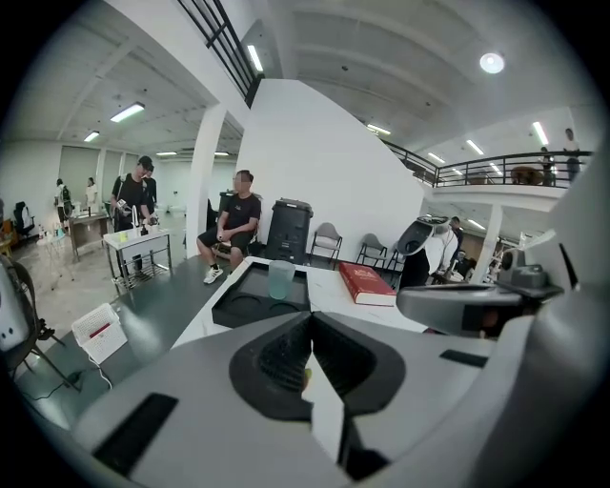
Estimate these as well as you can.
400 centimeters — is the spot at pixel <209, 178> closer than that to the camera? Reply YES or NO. YES
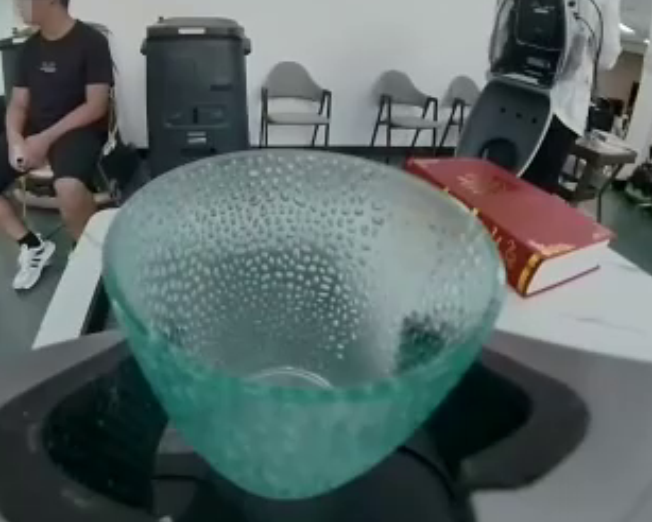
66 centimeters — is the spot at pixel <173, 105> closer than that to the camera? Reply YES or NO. NO
